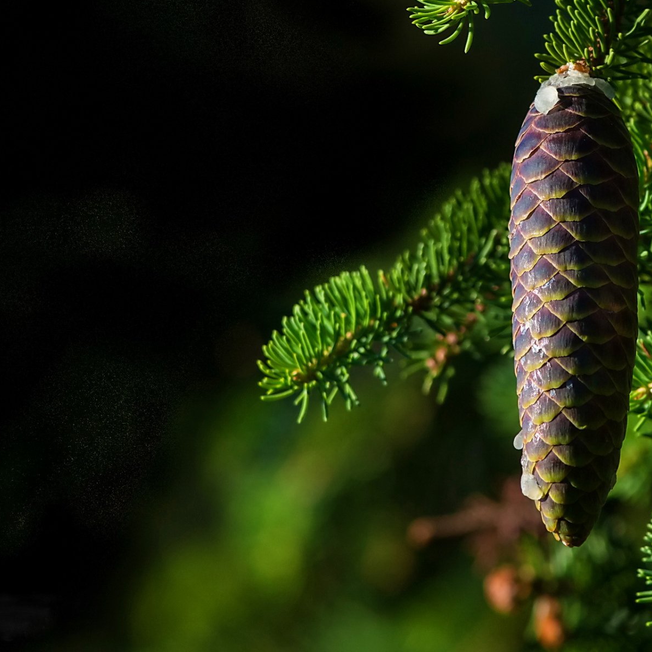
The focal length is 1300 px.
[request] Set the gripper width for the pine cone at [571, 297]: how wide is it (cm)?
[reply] I'd say 2.7 centimetres.
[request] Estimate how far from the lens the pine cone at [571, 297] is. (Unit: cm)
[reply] Looks like 28.3 centimetres.
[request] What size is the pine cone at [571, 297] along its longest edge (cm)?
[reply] Around 10.4 centimetres long.
